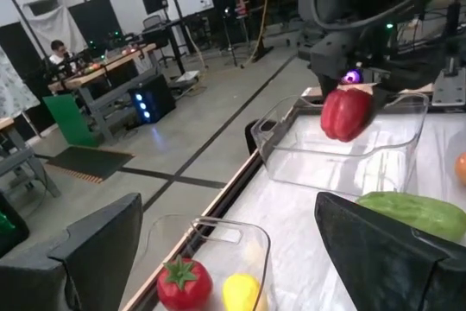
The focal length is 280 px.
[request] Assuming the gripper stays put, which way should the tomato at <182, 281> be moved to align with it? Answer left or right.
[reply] right
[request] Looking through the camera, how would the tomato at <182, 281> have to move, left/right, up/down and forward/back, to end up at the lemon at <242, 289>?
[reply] right by 71mm; down by 2mm; back by 18mm
